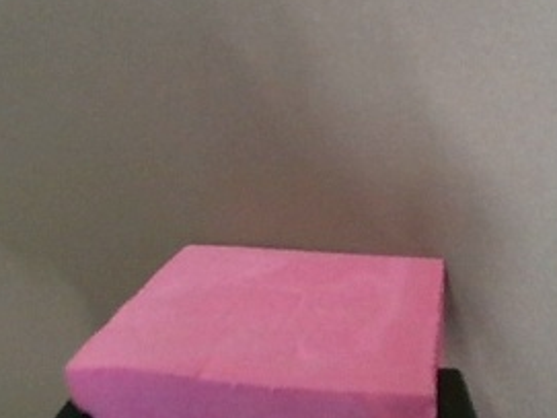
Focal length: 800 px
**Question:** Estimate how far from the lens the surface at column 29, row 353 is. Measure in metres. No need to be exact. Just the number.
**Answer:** 0.21

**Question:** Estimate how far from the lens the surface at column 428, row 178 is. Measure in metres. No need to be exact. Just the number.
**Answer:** 0.17

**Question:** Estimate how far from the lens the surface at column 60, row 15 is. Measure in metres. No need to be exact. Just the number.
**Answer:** 0.18

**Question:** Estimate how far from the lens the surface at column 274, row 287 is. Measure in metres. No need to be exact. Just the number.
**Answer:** 0.16

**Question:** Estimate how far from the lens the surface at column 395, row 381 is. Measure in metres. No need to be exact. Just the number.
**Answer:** 0.13

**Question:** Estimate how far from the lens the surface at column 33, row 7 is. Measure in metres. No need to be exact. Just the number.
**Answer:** 0.18

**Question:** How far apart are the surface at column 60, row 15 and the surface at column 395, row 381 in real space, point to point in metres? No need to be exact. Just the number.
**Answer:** 0.11

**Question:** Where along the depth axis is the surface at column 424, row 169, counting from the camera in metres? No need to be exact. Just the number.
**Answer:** 0.17

